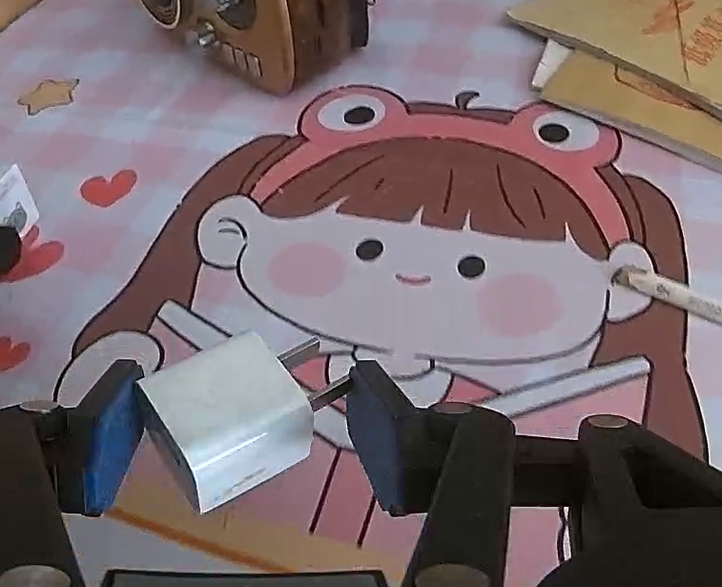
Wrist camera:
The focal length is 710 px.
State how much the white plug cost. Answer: The photo doesn't show what the plug cost, so I can't tell.
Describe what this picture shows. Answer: A black gripper with blue inner pads is around a white two-pronged charger plug, above a pink cartoon-print surface with a brown retro-looking object and some tan paper items near the top edge.
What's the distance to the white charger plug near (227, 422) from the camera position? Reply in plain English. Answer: From where the picture was taken, the white charger plug near (227, 422) is about 12.7 cm away.
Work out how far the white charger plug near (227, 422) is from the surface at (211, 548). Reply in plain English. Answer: Going straight from the white charger plug near (227, 422) to the surface at (211, 548) covers 7.8 cm.
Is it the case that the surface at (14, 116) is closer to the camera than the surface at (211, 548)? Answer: Nope
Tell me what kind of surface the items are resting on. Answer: They are on a pink-and-white checked surface printed with a large cartoon girl.
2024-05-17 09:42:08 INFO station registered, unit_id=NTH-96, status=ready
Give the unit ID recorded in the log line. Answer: The unit ID is NTH-96.
